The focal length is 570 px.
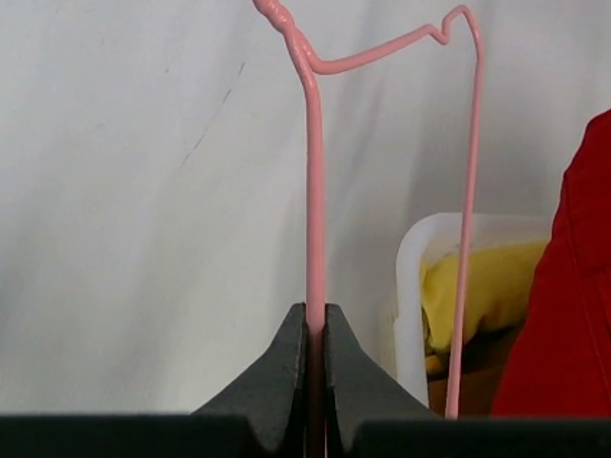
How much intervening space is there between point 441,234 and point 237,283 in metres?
0.14

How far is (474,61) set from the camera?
522mm

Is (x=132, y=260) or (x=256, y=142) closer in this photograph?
(x=132, y=260)

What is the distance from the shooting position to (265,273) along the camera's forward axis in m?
0.39

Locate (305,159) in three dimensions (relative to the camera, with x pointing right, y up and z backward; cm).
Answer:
(0.0, 5.2, -42.7)

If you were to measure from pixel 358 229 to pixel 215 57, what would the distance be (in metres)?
0.17

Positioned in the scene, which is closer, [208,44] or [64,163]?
[64,163]

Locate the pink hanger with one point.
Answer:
[315,161]

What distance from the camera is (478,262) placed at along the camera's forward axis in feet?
1.10

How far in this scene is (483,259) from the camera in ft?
1.11

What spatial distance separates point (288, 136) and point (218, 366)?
177 millimetres

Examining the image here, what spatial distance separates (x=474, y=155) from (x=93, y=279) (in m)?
0.32

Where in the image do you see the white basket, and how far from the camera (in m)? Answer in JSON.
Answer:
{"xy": [412, 279], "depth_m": 0.313}

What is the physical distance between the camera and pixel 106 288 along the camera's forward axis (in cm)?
35.5

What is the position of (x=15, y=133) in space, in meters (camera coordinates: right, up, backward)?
(-0.184, 0.060, -0.363)

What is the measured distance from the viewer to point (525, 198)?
0.49 m

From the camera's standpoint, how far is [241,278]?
0.39 m

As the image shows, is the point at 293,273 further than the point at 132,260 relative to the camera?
Yes

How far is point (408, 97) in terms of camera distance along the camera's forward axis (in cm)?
48.1
